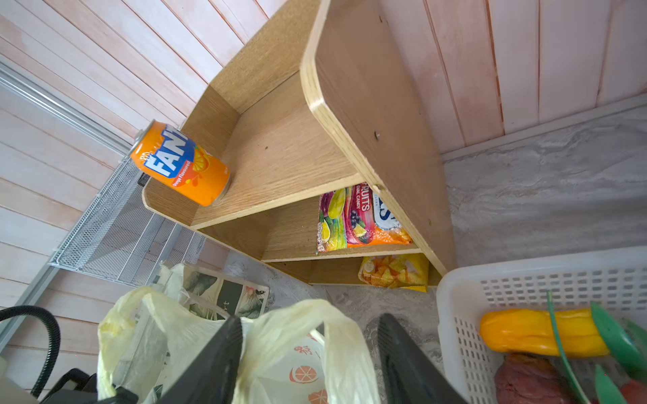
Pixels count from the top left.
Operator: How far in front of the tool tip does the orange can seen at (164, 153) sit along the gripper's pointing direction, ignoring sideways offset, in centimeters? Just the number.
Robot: 20.2
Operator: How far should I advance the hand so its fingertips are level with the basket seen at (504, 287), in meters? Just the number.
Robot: 0.137
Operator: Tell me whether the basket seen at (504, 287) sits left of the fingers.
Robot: no
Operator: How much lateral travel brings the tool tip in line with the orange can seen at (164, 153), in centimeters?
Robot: left 16.6
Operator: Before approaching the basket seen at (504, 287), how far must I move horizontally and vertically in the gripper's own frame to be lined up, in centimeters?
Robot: right 24.3, down 12.7
